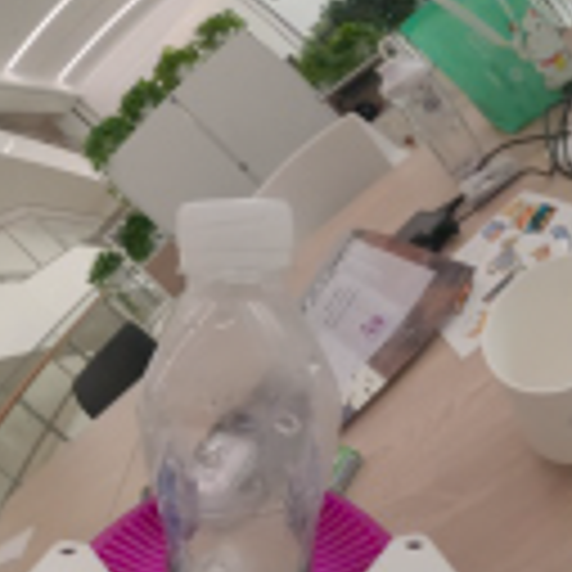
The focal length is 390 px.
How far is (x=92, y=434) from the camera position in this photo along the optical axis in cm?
107.5

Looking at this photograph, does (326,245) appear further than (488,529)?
Yes

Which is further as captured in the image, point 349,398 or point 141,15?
point 141,15

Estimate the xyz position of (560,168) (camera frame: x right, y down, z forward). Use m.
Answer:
(0.339, -0.153, 0.372)

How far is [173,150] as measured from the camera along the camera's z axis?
2.663 meters

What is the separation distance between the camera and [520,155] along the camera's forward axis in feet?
1.577

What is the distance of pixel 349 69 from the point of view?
2642mm

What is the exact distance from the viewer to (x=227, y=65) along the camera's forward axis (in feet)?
8.092

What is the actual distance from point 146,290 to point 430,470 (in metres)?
3.490

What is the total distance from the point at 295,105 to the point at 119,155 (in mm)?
1323

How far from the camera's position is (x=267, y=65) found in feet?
8.152

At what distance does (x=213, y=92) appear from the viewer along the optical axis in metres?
2.533

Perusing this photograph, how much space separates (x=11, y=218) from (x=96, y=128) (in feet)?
10.089

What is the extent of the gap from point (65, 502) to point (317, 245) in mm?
867

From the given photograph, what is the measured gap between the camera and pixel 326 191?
0.976 metres

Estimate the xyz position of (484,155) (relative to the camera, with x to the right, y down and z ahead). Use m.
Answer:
(0.307, -0.207, 0.525)

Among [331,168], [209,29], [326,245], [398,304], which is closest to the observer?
[398,304]
